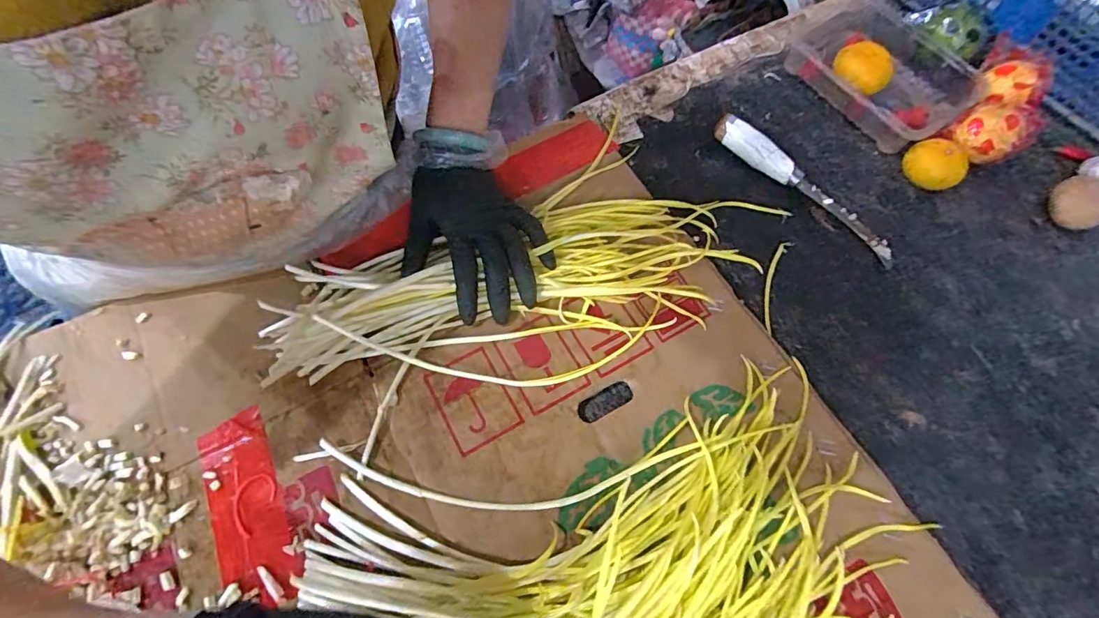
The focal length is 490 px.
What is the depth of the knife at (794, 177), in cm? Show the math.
Edges: (718, 120), (891, 251)
Actual size across the view ~ 20.3 cm
Size in pixels = sqrt((891 - 718)**2 + (251 - 120)**2) = 217 px
Depth = focal length * actual size / size in pixels = 490 * 20.3 / 217 = 45.8 cm
